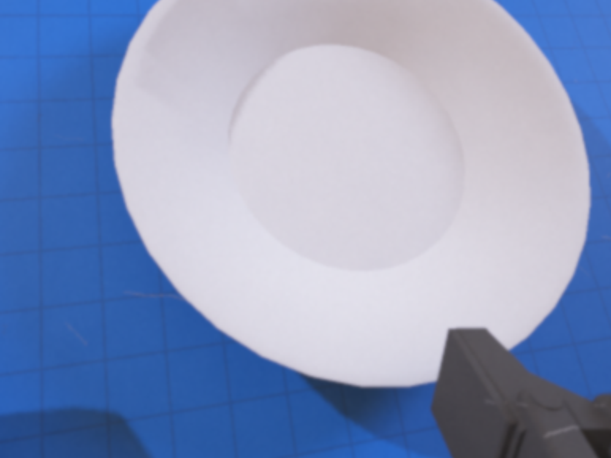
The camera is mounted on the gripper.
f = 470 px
Does the plate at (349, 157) lie left or right of the jaws?
I'd say right.

If the gripper moves 5 inches in the direction it points, is it still short of the plate, or not?
no

How far apart are the jaw tips and point (597, 146), in inches?
approx 6.3 inches

